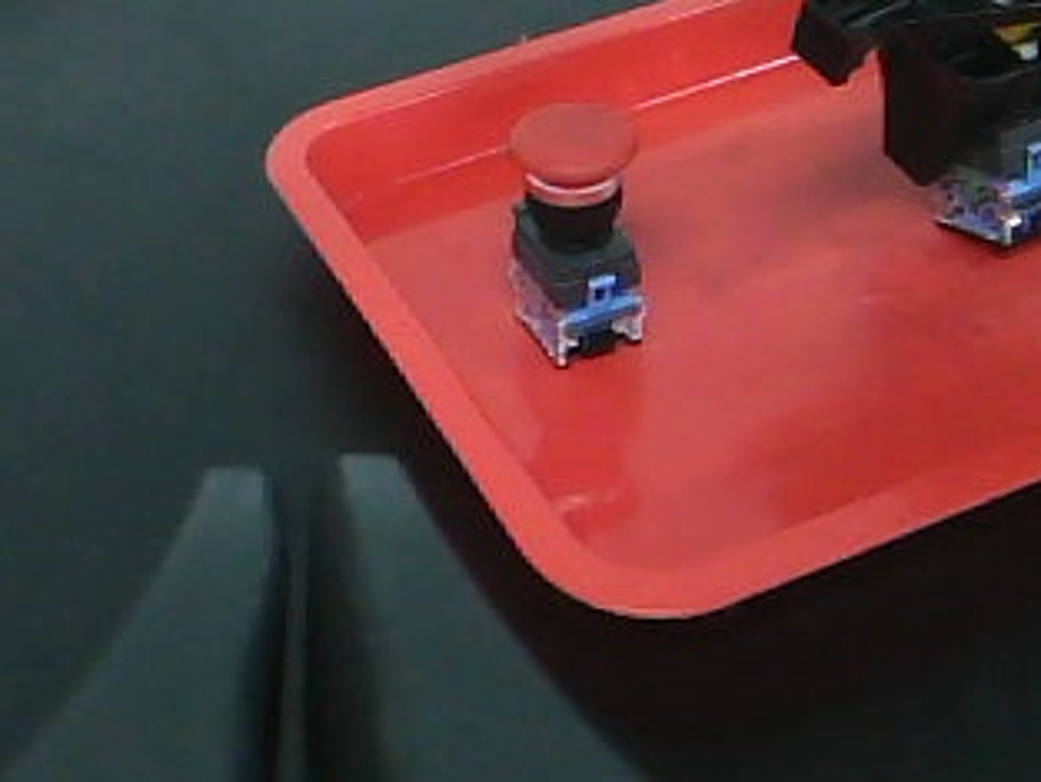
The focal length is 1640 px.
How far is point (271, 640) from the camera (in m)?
0.095
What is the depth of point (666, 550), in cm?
44.8
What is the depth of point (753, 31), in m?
0.638
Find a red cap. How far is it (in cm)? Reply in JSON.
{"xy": [577, 151], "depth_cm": 47.9}
